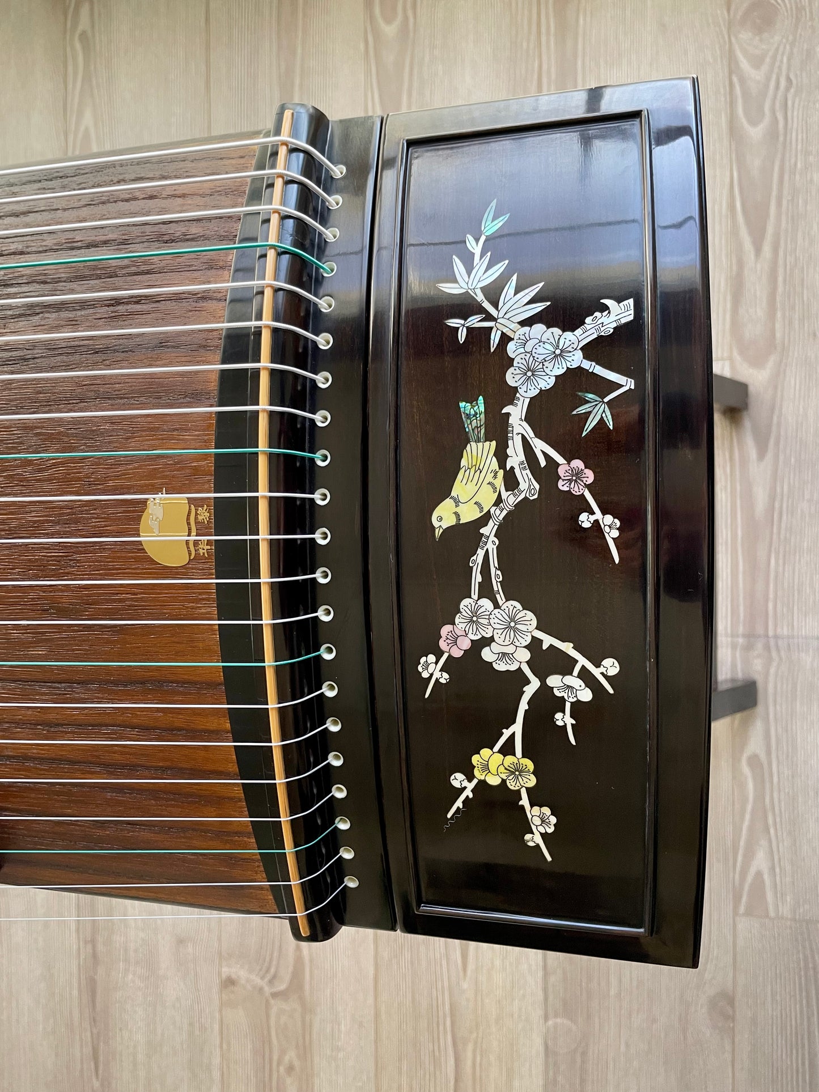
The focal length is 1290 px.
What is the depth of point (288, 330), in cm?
53.8
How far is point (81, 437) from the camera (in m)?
0.560
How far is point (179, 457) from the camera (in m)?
0.546
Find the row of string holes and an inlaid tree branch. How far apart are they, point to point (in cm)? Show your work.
Row of string holes: at (321, 538), depth ≈ 54.8 cm
Inlaid tree branch: at (500, 501), depth ≈ 52.3 cm
Difference across the image ≈ 7.6 cm
Depth difference = 54.8 - 52.3 = 2.5 cm
Straight-line distance = √(difference across the image² + depth difference²) = √(7.6² + 2.5²) = 8.0 cm
